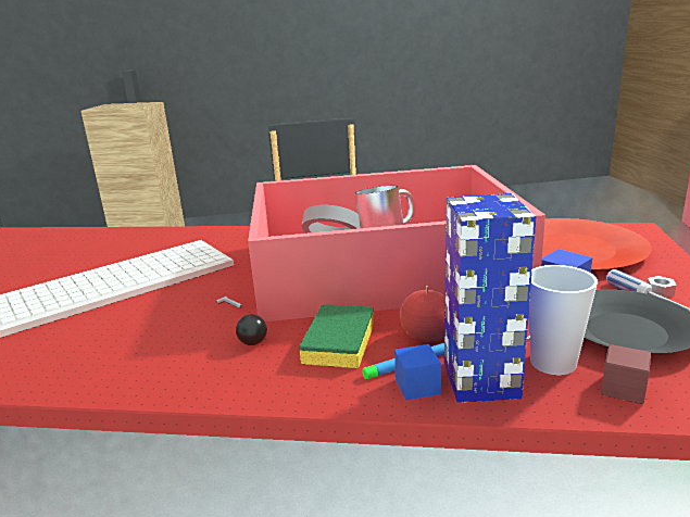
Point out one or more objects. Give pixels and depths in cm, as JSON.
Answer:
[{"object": "ball", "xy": [251, 329], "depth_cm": 70.7}, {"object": "screwdriver", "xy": [632, 285], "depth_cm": 78.9}, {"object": "block", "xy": [417, 372], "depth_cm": 59.6}]

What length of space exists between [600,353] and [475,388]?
0.601 ft

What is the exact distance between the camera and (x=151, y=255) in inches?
39.39

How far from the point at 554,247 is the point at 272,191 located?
0.498 metres

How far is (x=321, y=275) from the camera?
0.768 metres

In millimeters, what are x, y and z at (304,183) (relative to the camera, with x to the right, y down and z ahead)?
(-72, -135, 1013)

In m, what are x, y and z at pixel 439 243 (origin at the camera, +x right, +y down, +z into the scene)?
(0.128, -0.020, 0.769)

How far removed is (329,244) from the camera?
0.753 meters

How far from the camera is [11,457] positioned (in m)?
1.907

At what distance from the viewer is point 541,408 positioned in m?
0.582

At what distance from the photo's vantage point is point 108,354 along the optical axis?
72.8 cm

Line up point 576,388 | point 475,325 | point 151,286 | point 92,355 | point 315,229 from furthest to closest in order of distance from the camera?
point 315,229 → point 151,286 → point 92,355 → point 576,388 → point 475,325

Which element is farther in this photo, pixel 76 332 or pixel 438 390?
pixel 76 332

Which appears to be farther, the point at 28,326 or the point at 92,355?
the point at 28,326

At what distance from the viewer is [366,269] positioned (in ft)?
2.534

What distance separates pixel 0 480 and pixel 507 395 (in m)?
1.844

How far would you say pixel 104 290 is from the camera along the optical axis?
871mm

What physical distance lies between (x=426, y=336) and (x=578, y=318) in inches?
6.87
